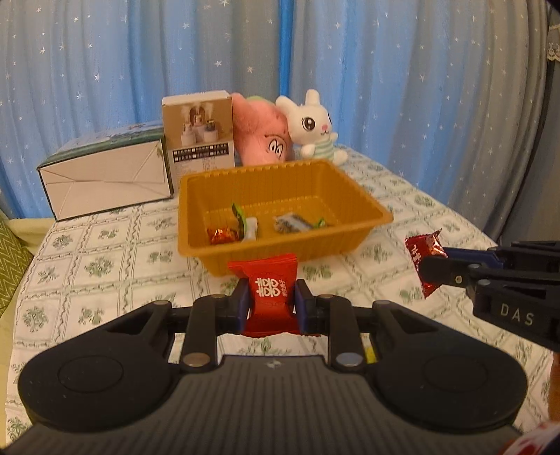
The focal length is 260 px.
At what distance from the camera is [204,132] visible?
1.528ft

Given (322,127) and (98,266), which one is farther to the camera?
(322,127)

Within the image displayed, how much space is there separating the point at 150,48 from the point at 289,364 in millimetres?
867

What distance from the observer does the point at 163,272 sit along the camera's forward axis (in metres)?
0.329

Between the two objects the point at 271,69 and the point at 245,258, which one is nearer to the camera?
the point at 245,258

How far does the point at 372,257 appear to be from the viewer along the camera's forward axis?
362mm

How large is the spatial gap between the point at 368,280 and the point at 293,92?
1.848ft

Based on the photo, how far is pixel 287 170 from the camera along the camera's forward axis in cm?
46.3

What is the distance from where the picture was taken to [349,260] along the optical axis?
14.08 inches

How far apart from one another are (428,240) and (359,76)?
0.738 meters

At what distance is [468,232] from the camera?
410 mm

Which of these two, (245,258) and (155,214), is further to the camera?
(155,214)

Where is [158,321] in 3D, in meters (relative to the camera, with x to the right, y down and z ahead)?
(-0.039, 0.034, 0.079)

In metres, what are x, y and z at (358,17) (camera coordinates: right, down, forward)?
(0.264, -0.632, 0.593)

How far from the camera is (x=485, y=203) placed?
0.931 metres

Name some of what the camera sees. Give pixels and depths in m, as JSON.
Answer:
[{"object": "pink plush", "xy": [263, 136], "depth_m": 0.524}, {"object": "white rabbit plush", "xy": [313, 128], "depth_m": 0.511}, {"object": "white box", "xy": [105, 178], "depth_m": 0.417}, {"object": "red candy packet", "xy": [268, 292], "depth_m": 0.141}, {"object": "orange tray", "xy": [223, 185], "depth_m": 0.443}, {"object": "brown carton", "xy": [198, 136], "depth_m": 0.466}]

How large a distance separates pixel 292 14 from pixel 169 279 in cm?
69.9

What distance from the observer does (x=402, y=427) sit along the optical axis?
0.115 ft
